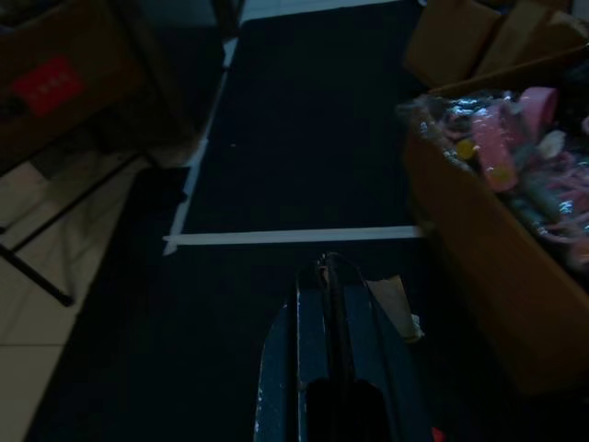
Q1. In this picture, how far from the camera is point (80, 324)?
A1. About 0.933 meters.

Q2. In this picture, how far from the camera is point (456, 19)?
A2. About 1.024 meters.

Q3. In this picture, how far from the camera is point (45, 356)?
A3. About 0.906 meters.

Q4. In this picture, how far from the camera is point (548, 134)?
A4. About 0.599 meters.

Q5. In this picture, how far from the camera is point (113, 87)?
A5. About 0.767 meters.

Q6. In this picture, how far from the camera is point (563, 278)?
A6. About 0.475 meters.

